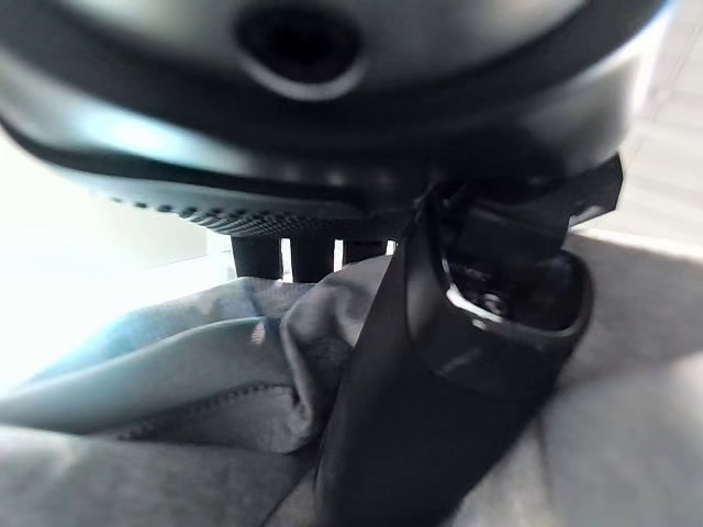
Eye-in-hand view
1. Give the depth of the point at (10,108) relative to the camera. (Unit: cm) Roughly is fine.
5cm.
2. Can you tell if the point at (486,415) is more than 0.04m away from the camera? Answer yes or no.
Yes.
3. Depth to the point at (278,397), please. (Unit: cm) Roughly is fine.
8cm.
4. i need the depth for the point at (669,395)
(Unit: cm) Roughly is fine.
5cm.
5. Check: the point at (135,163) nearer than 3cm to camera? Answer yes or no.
No.
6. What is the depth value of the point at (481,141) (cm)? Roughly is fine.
6cm.
